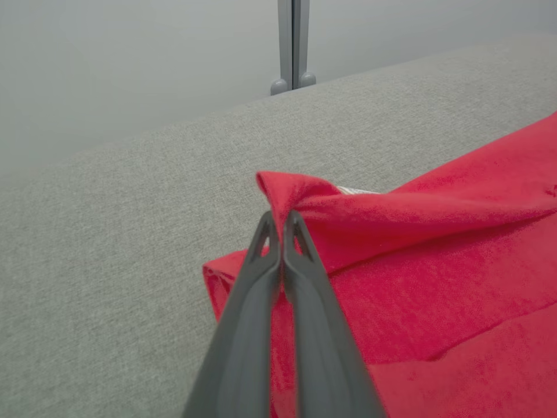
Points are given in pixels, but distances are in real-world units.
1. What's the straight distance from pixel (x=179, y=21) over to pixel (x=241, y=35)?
That's roughly 0.107 m.
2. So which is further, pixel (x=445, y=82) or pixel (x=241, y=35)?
Pixel (x=241, y=35) is deeper.
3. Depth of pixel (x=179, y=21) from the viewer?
That's 0.458 m.
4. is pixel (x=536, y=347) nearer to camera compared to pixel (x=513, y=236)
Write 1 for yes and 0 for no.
1
